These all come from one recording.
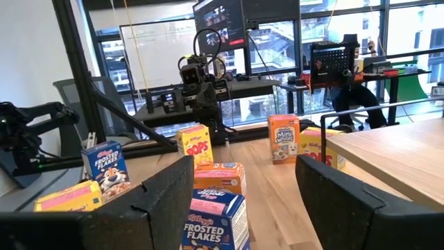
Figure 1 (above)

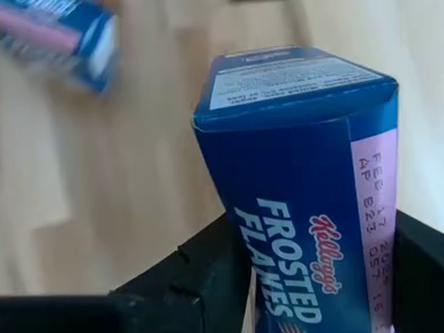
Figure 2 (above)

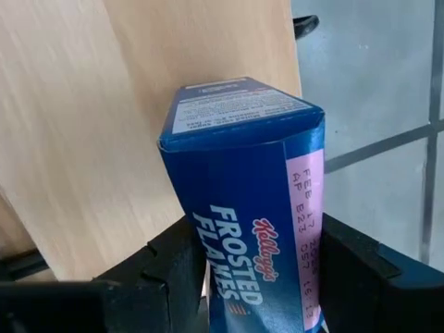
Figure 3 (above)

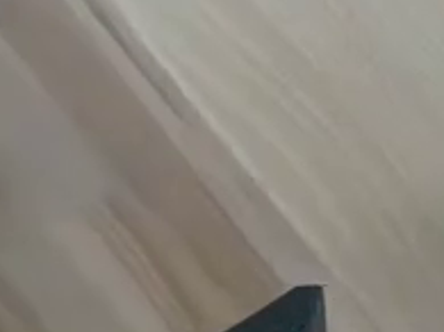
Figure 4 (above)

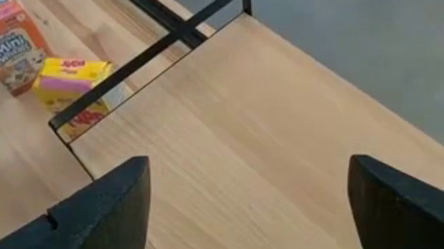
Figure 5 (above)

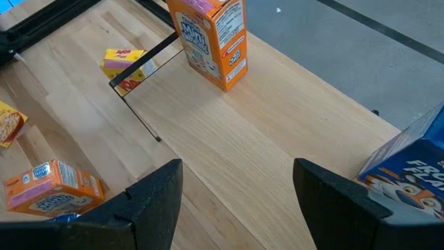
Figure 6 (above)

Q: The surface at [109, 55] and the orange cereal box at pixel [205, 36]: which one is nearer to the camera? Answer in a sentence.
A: That's the orange cereal box at pixel [205, 36].
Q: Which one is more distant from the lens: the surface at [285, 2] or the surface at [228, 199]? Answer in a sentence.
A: The surface at [285, 2] is the more distant one.
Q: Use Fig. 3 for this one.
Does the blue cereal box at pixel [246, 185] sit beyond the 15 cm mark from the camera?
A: no
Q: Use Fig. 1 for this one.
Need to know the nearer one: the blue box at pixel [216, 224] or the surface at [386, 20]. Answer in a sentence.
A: I'd say the blue box at pixel [216, 224].
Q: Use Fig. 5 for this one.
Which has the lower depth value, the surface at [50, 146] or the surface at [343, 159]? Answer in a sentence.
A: The closer one is the surface at [343, 159].
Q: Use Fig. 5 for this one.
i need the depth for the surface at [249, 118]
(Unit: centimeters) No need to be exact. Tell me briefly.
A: Depth: 35 cm.
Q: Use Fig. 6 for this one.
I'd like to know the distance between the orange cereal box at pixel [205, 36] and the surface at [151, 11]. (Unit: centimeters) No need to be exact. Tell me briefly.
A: Around 45 cm, point to point.
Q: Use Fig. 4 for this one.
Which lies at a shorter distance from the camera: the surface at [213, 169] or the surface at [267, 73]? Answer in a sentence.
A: The closer one is the surface at [267, 73].
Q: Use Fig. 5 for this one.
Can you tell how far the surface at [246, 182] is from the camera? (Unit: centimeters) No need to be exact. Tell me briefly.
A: Depth: 33 cm.
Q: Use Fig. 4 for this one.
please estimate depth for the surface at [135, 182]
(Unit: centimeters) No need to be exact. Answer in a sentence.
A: It's about 42 cm away.
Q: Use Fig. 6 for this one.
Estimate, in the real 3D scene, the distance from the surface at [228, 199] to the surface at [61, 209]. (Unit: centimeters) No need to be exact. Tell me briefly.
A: 28 cm
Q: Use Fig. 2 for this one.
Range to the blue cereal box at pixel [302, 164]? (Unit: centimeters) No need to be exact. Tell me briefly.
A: 7 cm, roughly.
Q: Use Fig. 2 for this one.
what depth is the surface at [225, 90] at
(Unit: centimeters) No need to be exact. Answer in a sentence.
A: It's about 8 cm away.
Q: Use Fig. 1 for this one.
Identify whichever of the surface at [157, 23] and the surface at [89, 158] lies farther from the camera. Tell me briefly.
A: The surface at [157, 23], I'd say.
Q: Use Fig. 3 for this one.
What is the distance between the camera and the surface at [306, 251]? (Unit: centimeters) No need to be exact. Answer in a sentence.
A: The camera is 8 cm from the surface at [306, 251].
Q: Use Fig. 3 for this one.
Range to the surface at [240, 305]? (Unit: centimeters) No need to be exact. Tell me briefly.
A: Approximately 9 cm.
